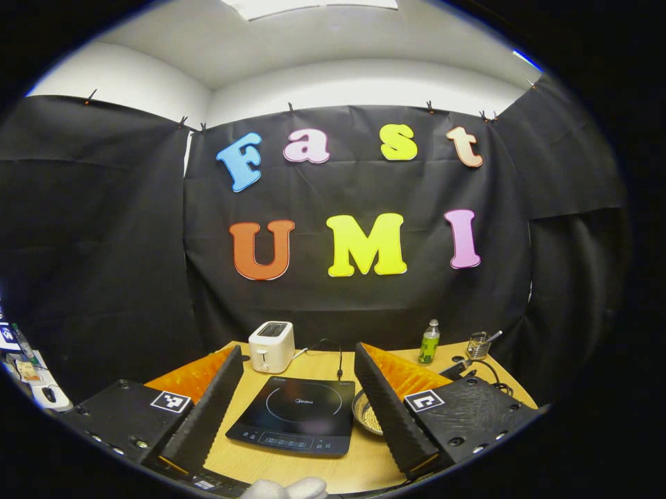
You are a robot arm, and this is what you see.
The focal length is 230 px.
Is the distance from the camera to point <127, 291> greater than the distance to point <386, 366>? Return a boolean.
True
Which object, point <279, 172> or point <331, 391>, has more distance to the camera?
point <279, 172>
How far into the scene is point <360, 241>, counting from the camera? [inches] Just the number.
37.5
